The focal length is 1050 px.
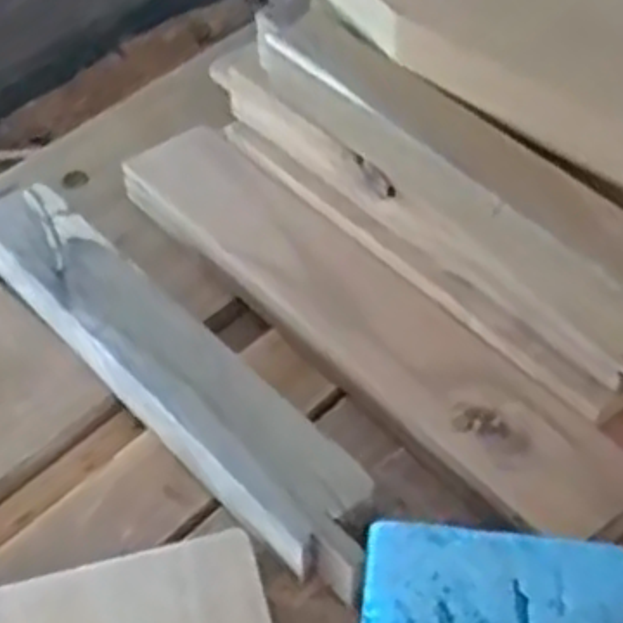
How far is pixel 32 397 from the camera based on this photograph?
53.5 centimetres

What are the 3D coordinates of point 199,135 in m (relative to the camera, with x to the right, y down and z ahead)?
(-0.068, -0.106, 0.632)

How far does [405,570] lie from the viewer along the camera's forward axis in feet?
1.377

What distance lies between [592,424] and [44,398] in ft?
0.883

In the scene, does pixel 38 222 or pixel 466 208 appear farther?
pixel 38 222

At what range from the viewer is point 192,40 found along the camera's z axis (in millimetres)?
966

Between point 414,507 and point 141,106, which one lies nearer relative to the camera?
point 414,507

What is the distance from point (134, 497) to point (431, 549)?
14.8cm

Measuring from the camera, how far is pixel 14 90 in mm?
902

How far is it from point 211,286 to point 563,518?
236 mm

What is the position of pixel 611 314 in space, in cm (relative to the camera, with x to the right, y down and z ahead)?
(12.5, 0.1, 44.9)

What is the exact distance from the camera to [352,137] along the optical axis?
54.5cm

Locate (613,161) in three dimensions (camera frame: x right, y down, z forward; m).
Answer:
(0.134, -0.067, 0.478)

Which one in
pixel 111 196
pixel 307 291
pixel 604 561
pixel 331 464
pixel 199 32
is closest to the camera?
pixel 604 561

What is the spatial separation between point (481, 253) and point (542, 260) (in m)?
0.045

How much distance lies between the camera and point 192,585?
448mm

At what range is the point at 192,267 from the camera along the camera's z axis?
23.65 inches

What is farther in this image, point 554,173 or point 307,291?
point 307,291

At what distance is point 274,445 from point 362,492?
0.045m

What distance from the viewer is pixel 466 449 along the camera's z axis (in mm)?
478

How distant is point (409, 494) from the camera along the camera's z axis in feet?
1.630

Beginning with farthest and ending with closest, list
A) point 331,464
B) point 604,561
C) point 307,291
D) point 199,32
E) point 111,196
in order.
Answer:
point 199,32 → point 111,196 → point 307,291 → point 331,464 → point 604,561

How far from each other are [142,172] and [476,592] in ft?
1.050
